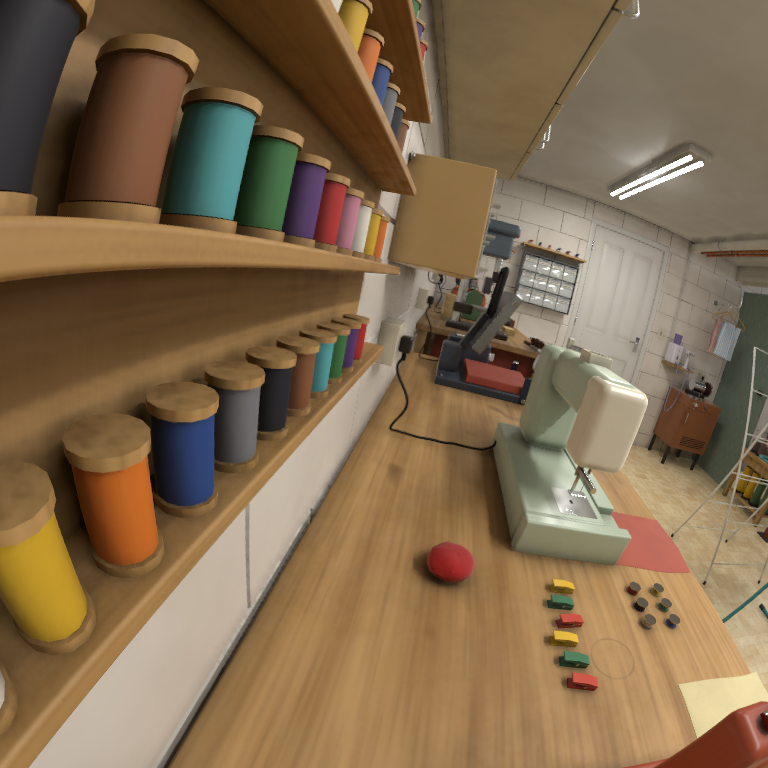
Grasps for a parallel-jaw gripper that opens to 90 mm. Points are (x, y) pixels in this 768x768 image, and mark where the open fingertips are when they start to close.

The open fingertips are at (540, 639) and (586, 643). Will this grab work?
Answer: Yes

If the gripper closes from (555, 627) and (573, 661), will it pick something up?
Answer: No

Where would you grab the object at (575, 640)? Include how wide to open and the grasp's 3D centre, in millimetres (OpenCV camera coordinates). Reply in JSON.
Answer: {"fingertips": [[542, 643], [584, 639]], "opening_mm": 62, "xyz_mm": [212, 303, 341]}

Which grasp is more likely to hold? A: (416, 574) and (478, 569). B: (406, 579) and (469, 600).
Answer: A

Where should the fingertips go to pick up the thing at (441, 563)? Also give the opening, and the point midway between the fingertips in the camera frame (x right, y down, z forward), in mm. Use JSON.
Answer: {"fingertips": [[418, 559], [476, 580]], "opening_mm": 80, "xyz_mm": [80, 237, 440]}

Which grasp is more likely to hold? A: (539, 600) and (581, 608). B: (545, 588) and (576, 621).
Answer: A

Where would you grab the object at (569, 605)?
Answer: [[538, 601], [582, 606]]

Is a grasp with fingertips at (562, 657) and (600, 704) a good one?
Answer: No

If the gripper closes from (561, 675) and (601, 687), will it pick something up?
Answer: Yes

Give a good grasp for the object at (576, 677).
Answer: [[551, 686], [609, 681]]

